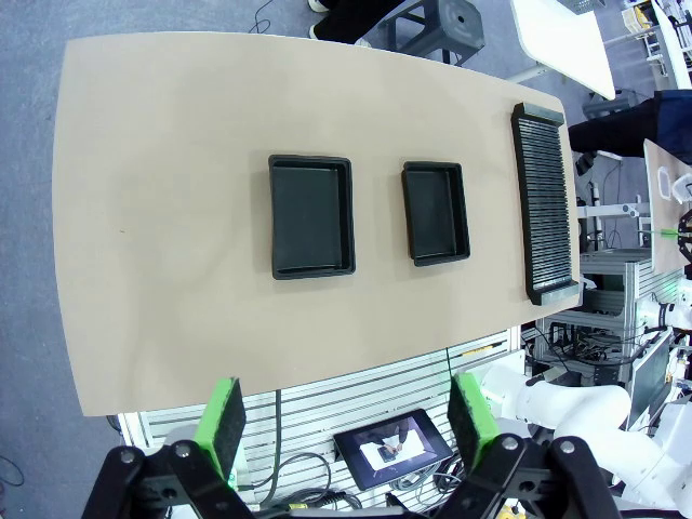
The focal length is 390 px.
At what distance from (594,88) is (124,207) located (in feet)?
4.595

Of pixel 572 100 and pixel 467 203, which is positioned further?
pixel 572 100

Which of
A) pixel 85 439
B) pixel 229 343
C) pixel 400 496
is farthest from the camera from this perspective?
pixel 85 439

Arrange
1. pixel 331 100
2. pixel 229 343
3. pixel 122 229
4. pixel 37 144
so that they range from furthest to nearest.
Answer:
pixel 37 144 > pixel 331 100 > pixel 229 343 > pixel 122 229

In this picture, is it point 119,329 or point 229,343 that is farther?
point 229,343

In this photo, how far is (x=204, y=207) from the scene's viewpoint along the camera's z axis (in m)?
0.553

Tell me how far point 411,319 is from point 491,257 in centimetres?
24.5

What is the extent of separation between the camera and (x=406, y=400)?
89.7 cm

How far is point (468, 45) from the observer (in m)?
1.411

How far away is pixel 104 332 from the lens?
0.491m

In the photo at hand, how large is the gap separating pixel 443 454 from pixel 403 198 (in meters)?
0.579

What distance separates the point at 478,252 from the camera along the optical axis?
0.795 m

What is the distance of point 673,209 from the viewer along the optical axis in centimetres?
143.9

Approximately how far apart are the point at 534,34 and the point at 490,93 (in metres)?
0.361

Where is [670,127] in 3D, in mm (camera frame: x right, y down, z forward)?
(1669, -706, 1405)

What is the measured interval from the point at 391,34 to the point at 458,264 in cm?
139.0

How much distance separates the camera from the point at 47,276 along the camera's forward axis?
1.114 meters

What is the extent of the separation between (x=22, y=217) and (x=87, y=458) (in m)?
0.971

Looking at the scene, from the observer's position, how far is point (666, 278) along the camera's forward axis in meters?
1.723

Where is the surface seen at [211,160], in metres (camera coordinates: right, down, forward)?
(-0.206, -0.157, 0.554)

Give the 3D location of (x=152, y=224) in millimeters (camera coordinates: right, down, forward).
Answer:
(-284, -58, 520)

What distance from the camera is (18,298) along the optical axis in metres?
1.061

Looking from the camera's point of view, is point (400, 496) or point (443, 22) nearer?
point (400, 496)
